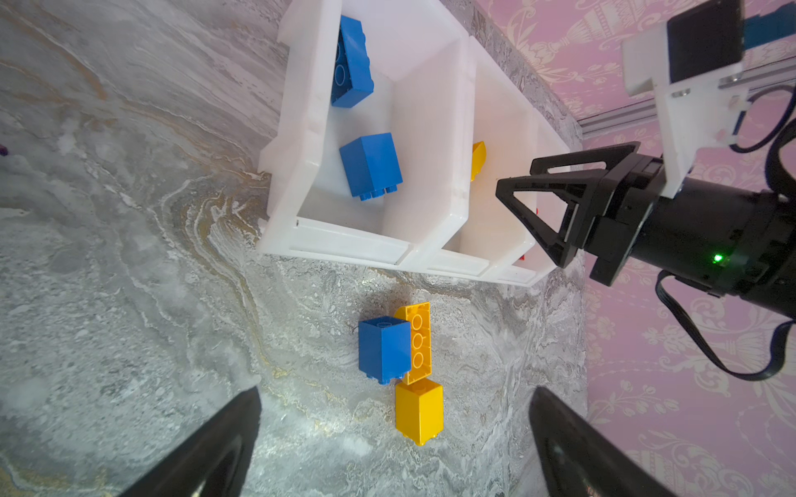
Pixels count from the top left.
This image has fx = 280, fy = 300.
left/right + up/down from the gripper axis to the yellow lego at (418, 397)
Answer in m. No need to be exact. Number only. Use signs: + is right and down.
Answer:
[0.02, 0.13]
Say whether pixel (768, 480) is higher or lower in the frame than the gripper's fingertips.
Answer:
lower
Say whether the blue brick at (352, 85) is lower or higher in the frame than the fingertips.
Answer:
higher
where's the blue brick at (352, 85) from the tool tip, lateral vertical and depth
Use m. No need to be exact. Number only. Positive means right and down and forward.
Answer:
[-0.03, -0.09, 0.17]
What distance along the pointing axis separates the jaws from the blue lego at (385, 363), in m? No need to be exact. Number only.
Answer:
0.09
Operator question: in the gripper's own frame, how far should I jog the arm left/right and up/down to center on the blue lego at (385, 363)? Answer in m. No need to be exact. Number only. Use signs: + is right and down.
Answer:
[-0.01, 0.09]
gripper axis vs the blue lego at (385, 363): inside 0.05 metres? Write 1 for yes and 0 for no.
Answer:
0
